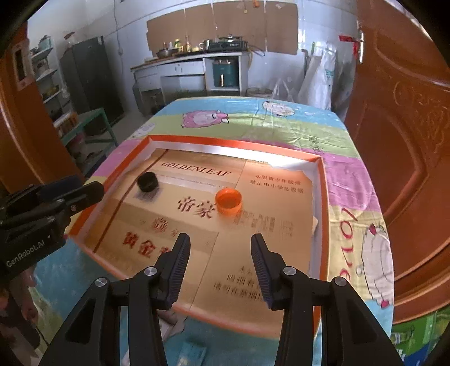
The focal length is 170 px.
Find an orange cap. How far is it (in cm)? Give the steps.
Pixel: (228, 198)
Endpoints: (215, 201), (242, 201)
Size in pixels = 242 - 215 = 27 px
Physical size: about 3.0 cm
Depth = focal length * physical size / size in pixels = 170 * 3.0 / 27 = 18.9 cm
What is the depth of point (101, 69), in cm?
155.1
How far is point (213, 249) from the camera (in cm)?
17.5
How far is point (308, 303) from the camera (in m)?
0.053
